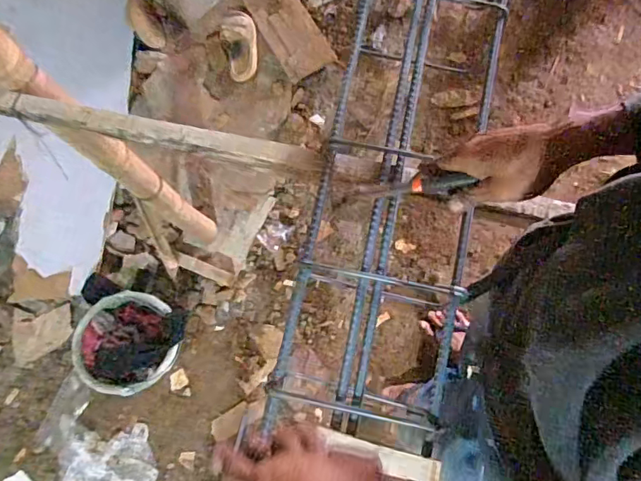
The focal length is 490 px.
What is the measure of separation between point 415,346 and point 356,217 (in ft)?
1.29

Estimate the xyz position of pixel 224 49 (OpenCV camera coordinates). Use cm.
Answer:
(-30.5, -61.4, 156.5)

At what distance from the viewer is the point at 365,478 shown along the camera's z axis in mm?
383

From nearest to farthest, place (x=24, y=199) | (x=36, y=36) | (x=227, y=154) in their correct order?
(x=227, y=154) → (x=24, y=199) → (x=36, y=36)

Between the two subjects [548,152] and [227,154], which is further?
[227,154]

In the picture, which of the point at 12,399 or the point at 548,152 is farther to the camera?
the point at 12,399

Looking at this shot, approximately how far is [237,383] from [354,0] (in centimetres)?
123.7

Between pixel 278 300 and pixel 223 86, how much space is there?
2.298ft

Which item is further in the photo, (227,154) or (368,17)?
(368,17)

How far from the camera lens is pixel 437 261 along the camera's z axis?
1.37 m

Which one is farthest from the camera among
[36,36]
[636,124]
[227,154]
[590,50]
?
[36,36]

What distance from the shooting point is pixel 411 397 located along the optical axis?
1.19 meters

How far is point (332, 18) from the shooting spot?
1.56m

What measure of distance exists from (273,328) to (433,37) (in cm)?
102.7

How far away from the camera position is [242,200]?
1473 mm

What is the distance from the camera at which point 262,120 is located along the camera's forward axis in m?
1.52

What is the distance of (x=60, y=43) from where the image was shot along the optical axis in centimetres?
180.0

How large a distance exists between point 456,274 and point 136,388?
2.844ft

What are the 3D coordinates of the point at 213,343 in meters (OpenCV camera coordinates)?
(-0.292, 0.283, 1.443)

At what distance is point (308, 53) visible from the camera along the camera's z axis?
1.53 m

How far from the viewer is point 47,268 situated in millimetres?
1499

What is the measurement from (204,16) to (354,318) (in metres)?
1.08

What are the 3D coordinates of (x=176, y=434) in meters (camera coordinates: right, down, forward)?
(-0.380, 0.514, 1.411)
